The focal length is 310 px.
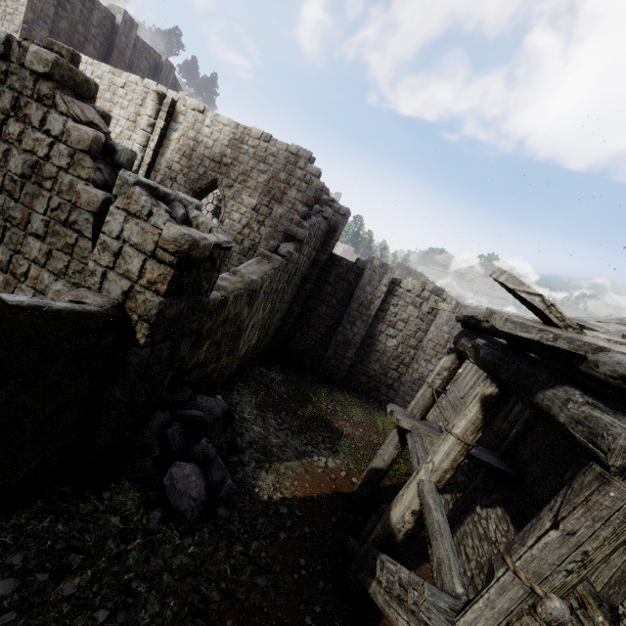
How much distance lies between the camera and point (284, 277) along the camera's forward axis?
11211mm

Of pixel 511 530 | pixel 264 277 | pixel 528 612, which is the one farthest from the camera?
pixel 264 277

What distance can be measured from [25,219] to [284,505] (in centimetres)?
714

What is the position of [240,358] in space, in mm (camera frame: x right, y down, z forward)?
(-2535, 1583, 10891)

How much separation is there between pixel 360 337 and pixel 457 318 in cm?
848

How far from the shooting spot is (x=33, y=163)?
5188 millimetres

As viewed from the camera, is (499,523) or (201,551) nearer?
(201,551)

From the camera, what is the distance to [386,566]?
163 inches

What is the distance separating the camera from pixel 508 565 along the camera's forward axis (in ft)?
8.30

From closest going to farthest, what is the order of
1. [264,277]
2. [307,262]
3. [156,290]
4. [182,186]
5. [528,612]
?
[528,612] → [156,290] → [264,277] → [307,262] → [182,186]

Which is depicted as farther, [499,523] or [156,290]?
[499,523]

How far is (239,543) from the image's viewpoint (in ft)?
17.5

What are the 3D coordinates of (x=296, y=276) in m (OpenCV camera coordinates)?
(-0.65, -1.48, 12.61)

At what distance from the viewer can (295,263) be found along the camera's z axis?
11672mm

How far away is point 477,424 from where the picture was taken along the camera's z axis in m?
4.53

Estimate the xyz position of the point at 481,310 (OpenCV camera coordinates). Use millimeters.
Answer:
(2136, -31, 3963)

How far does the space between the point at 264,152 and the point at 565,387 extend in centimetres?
1440

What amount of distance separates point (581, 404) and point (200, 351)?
22.1 ft

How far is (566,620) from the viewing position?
2.24 m

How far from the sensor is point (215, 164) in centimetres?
1468

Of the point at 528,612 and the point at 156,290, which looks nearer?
the point at 528,612

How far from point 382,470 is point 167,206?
7.11 m

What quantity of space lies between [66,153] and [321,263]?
393 inches
